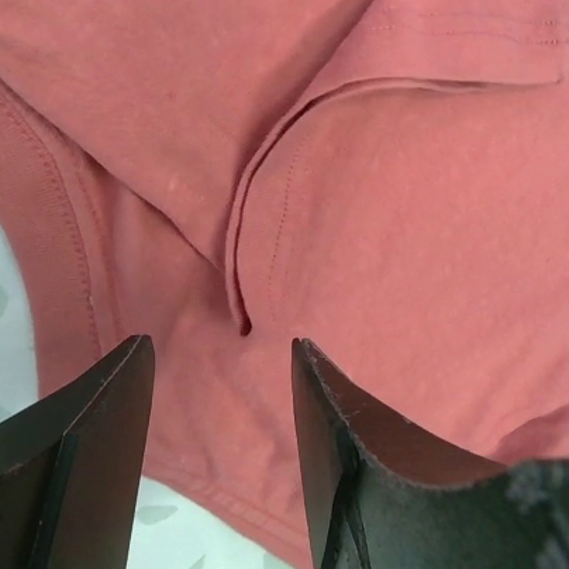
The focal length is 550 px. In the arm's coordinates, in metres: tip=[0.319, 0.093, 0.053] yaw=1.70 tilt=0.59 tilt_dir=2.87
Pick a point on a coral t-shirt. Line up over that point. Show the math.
Coral t-shirt: pixel (393, 140)
Going straight down, the gripper lands at: (193, 291)
Gap right in the picture ~ 0.073 m
Gap up in the picture ~ 0.050 m
Picture right, in the arm's axes = (cos(yaw), sin(yaw)) = (cos(1.70), sin(1.70)) = (-0.129, 0.992)
Picture up, in the arm's axes = (-sin(yaw), cos(yaw)) = (-0.992, -0.129)
Move = gap right * picture right + gap up * picture up = 0.073 * (-0.129, 0.992) + 0.050 * (-0.992, -0.129) = (-0.059, 0.066) m
Goal = tip + move = (0.319, 0.093) + (-0.059, 0.066) = (0.260, 0.159) m
Distance to move = sqrt((-0.059)**2 + 0.066**2) = 0.089 m
Lined up before the move (within 0.02 m)? 0.089 >= 0.02, so no
